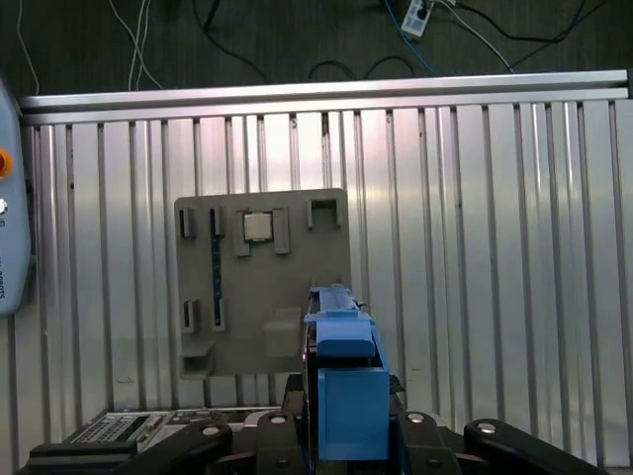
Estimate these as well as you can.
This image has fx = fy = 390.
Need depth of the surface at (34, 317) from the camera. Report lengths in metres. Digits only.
0.480

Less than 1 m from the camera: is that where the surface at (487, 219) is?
yep

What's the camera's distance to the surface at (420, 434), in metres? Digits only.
0.103

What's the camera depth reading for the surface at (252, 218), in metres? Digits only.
0.464

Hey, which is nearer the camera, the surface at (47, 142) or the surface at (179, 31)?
surface at (47, 142)

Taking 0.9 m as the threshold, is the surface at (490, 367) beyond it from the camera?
nope

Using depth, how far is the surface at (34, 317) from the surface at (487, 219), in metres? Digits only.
0.573

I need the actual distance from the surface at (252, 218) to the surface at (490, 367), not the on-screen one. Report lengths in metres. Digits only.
0.342

